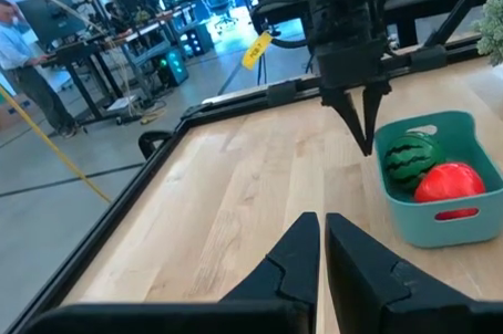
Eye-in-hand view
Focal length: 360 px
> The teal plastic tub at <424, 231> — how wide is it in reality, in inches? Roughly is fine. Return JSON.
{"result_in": 4}
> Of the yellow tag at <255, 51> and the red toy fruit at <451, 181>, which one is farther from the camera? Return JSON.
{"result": "yellow tag"}
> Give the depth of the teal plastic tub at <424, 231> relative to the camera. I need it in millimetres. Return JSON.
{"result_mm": 298}
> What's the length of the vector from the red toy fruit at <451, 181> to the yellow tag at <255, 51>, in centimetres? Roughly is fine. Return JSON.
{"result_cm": 24}
